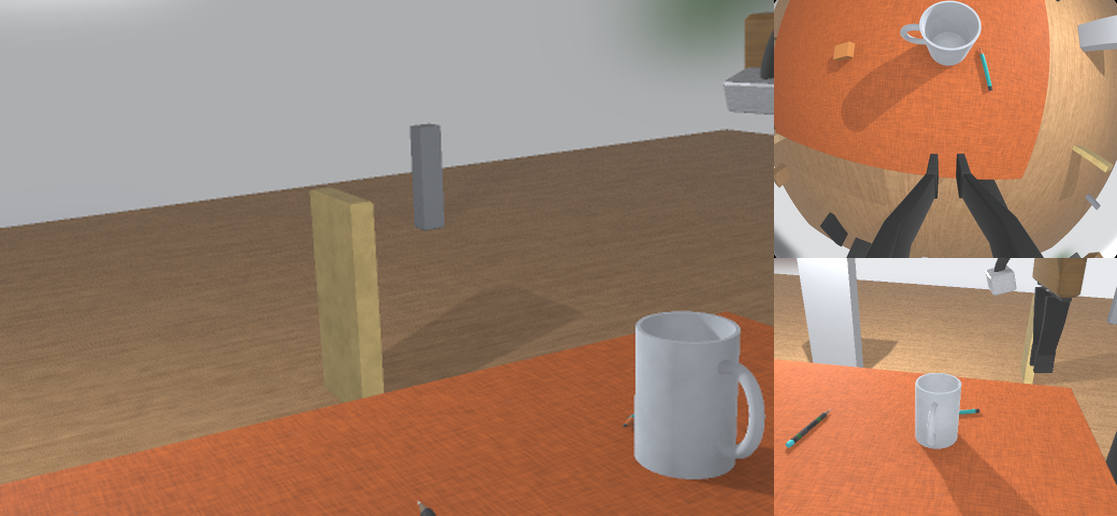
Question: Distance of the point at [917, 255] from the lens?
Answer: It's about 162.8 centimeters away.

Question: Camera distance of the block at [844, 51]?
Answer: Estimated at 18.5 centimeters.

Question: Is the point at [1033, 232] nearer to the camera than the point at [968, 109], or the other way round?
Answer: The point at [968, 109], I think.

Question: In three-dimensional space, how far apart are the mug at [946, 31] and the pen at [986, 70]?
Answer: Around 10.4 centimeters, point to point.

